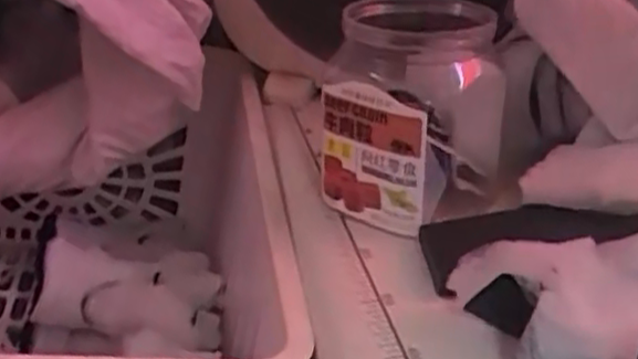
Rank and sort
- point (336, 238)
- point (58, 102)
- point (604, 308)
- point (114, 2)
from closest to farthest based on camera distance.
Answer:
1. point (604, 308)
2. point (336, 238)
3. point (114, 2)
4. point (58, 102)

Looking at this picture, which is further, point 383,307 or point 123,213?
point 123,213

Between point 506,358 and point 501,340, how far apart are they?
1.6cm

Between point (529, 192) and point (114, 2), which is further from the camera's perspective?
point (114, 2)

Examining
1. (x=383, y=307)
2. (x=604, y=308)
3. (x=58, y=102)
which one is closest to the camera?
(x=604, y=308)

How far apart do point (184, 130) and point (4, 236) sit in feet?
0.74

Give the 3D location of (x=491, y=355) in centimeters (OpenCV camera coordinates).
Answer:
(8.7, 8.8, 39.8)

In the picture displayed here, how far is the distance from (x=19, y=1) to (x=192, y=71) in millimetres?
146

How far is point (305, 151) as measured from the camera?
616 millimetres

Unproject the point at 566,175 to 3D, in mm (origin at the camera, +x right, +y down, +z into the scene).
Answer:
(144, -3, 458)

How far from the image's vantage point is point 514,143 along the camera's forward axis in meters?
0.61

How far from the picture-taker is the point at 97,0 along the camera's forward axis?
570 millimetres

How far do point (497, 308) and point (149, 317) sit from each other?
1.110ft

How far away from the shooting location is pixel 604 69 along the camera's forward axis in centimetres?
54.4

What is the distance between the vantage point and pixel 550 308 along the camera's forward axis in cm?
34.7

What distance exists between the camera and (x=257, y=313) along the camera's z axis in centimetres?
68.6

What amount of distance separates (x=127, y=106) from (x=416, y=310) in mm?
333

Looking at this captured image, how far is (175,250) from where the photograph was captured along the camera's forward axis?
755mm

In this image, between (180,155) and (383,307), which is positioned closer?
(383,307)

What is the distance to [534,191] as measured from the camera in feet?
1.55

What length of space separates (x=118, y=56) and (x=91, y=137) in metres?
0.08

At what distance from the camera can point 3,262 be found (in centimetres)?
82.0

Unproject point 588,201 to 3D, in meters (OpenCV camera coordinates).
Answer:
(0.154, 0.013, 0.449)
